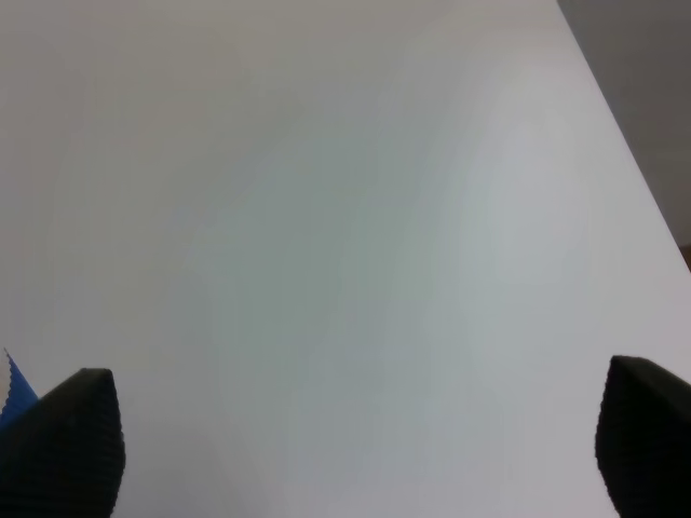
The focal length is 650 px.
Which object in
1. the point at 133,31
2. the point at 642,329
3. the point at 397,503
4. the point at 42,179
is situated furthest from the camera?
the point at 133,31

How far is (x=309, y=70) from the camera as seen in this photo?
0.52 metres

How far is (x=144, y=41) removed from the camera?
1.761 ft

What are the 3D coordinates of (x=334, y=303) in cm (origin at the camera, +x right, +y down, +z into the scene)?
(-0.5, 2.5, 39.0)

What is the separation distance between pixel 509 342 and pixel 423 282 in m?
0.06

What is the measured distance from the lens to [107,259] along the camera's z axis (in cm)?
40.7

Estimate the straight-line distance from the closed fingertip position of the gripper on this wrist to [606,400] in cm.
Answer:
4.4

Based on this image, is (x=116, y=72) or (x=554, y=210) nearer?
(x=554, y=210)

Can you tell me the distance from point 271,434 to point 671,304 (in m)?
0.25

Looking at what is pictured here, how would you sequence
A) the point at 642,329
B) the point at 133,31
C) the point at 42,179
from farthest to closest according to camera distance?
1. the point at 133,31
2. the point at 42,179
3. the point at 642,329

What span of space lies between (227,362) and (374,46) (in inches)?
11.94

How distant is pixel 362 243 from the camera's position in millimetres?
418

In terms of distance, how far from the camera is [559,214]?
1.422ft

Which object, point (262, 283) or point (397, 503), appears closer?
point (397, 503)

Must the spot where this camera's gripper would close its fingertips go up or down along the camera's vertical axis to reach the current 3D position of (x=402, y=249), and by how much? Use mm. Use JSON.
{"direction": "up", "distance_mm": 39}

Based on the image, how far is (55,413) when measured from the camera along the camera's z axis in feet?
0.32

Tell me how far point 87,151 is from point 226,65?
131mm

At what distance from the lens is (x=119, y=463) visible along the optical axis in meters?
0.12

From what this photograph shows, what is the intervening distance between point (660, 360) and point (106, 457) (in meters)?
0.34

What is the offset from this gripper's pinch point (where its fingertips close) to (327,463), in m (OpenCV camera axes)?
(-0.013, 0.072, 0.214)

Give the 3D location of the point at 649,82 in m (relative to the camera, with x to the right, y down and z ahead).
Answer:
(0.391, -0.231, 0.840)

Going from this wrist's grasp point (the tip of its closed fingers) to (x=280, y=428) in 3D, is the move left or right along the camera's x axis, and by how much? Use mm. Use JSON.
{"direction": "left", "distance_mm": 38}

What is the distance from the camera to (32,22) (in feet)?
1.81

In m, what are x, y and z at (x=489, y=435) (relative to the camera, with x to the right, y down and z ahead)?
(0.077, 0.091, 0.343)

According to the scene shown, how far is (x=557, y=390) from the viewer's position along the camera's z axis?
359 mm

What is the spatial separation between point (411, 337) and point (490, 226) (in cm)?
10.1
